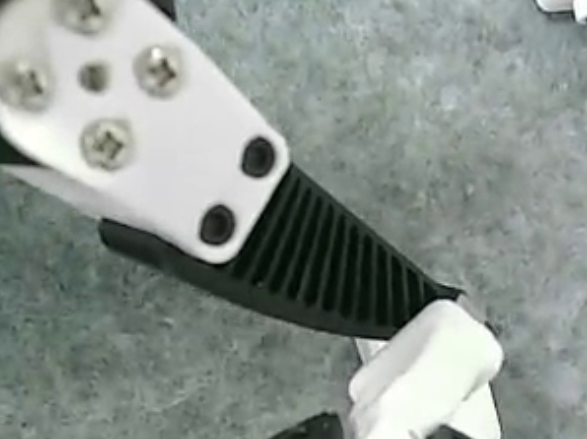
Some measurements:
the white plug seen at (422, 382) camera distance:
141 mm
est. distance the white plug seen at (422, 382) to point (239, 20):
164 mm
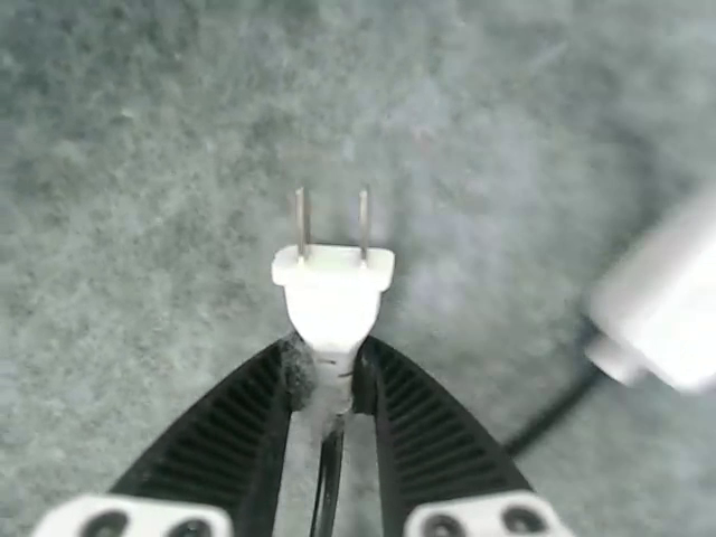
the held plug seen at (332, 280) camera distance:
103 mm
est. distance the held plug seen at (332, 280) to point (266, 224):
23 mm
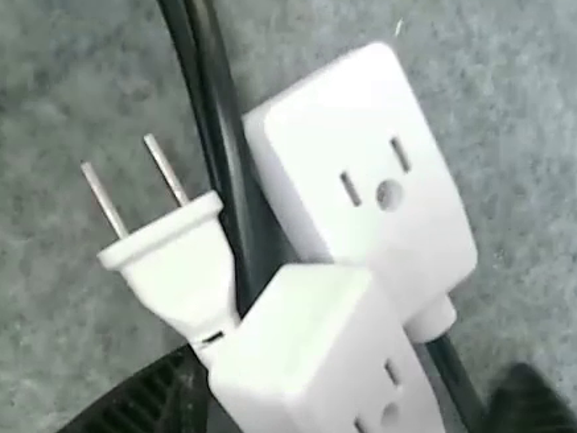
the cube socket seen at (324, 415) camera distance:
89 mm
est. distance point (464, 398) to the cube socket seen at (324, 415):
57 mm
